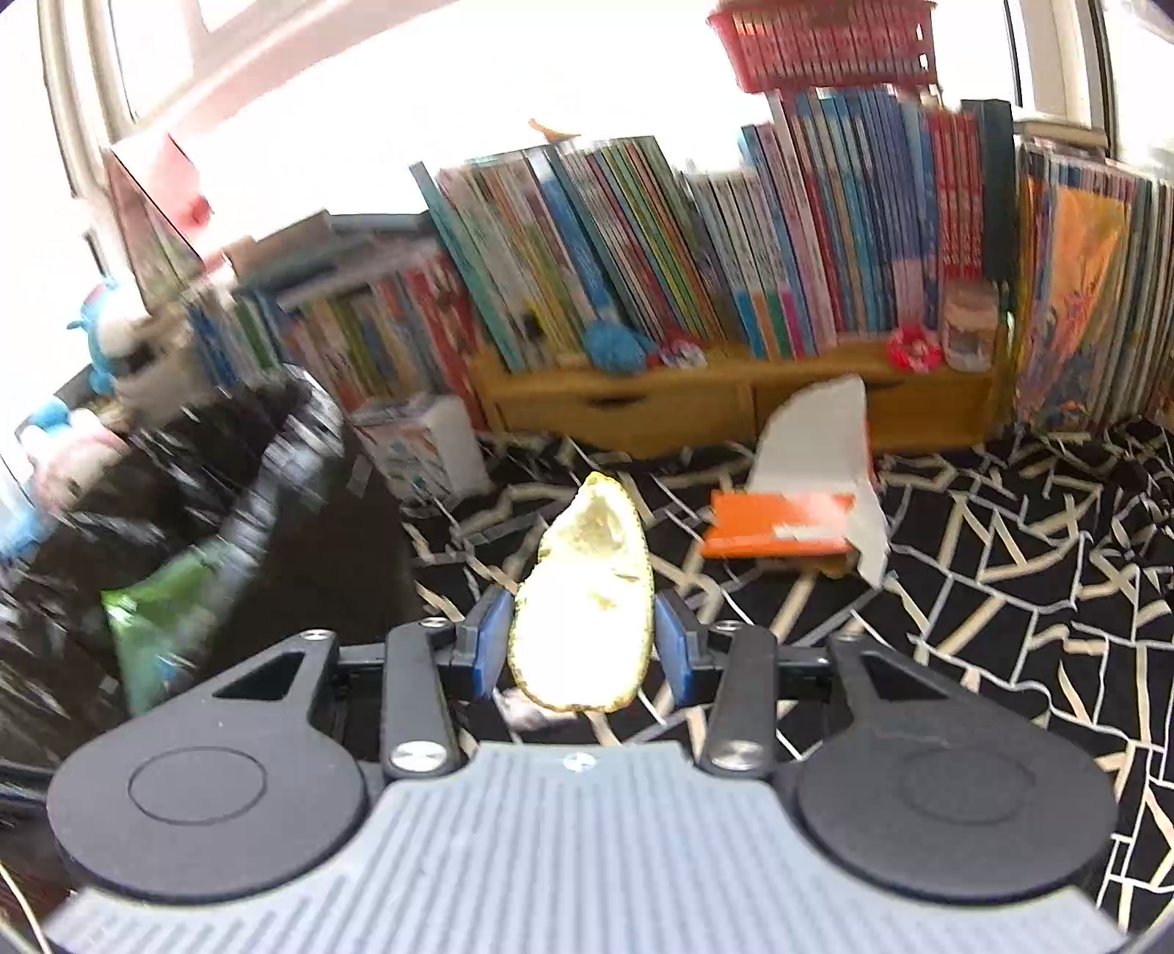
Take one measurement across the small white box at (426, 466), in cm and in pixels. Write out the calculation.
Actual size ≈ 10.2 cm
Edge pixels: (406, 405), (439, 503)
Size in the image = √((439 - 406)² + (503 - 405)²) = 103 px
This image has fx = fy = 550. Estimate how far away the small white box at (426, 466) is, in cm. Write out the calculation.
Depth = focal length × actual size / size in the image = 550 × 10.2 / 103 = 54.5 cm
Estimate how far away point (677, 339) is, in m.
0.501
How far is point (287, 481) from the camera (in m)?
0.160
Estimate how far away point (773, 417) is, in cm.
43.0
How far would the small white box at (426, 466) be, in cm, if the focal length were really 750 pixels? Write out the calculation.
Depth = focal length × actual size / size in the image = 750 × 10.2 / 103 = 74.3 cm
